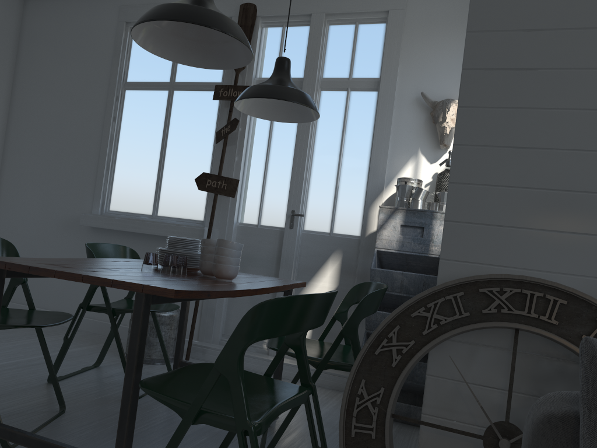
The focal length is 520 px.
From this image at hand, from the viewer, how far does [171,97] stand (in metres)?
5.35

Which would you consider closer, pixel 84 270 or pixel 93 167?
pixel 84 270

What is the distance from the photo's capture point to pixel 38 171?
5825 millimetres

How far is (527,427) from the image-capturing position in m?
1.43

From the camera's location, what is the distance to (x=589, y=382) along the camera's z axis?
1311 mm

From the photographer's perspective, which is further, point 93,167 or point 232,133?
point 93,167

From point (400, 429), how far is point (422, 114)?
99.3 inches

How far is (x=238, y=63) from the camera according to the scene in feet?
9.87

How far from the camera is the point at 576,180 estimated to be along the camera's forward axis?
6.04ft

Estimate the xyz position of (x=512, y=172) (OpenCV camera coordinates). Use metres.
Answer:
(0.79, -0.23, 1.92)

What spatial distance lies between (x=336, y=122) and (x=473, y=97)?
2.80m

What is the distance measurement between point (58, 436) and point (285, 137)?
124 inches

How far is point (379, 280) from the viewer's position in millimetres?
3732

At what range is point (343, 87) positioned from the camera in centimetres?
469

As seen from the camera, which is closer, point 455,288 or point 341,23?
point 455,288

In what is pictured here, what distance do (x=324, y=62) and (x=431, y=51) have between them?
97 cm

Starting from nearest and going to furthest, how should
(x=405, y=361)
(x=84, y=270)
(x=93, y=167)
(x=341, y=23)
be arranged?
(x=405, y=361) → (x=84, y=270) → (x=341, y=23) → (x=93, y=167)

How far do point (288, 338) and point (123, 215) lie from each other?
375cm

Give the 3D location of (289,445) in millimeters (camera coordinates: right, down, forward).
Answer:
(-52, 1223, 2975)

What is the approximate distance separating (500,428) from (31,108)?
5988 millimetres

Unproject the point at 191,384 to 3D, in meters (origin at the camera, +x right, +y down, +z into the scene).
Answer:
(-0.40, 0.57, 1.95)

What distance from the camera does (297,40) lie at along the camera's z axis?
4.90 m

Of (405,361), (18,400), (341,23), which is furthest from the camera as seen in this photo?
(341,23)
